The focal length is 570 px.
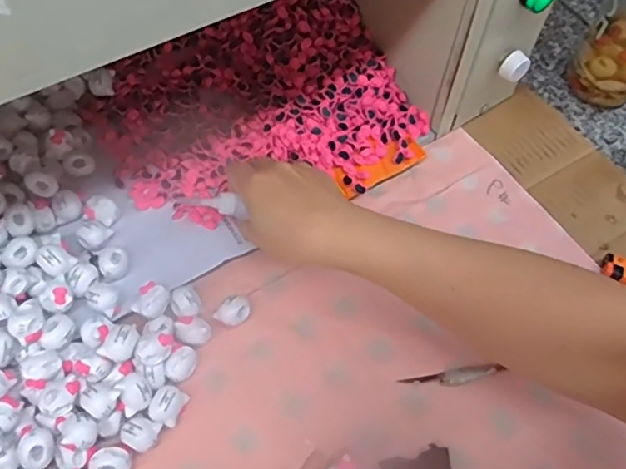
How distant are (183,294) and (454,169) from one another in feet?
0.904

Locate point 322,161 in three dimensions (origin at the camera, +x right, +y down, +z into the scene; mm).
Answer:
(8, -64, 507)

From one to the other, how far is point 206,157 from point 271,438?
243 millimetres

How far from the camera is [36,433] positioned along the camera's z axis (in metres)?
0.365

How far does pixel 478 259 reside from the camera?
37.4 centimetres

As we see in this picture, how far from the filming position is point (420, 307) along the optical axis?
0.390m

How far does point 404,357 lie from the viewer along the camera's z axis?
0.431 metres

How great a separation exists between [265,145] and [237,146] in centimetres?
2.5

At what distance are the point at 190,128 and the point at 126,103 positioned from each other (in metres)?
0.066

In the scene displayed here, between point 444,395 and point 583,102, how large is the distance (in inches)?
14.25

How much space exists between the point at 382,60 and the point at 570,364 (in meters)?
0.327

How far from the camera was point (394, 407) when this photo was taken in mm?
415

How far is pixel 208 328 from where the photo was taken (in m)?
0.422

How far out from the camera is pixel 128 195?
1.597 ft

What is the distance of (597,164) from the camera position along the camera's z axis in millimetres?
547

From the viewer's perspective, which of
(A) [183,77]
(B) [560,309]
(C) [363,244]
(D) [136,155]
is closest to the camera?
(B) [560,309]

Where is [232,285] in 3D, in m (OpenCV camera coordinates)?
(-0.063, 0.040, 0.453)

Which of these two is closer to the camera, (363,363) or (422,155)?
(363,363)

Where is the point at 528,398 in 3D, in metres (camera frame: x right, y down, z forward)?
(0.157, 0.120, 0.417)

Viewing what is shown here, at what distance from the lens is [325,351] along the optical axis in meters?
0.425

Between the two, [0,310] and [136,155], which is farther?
[136,155]

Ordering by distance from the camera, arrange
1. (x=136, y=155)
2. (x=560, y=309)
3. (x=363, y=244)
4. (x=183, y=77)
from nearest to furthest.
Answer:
(x=560, y=309) < (x=363, y=244) < (x=136, y=155) < (x=183, y=77)

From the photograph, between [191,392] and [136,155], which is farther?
[136,155]
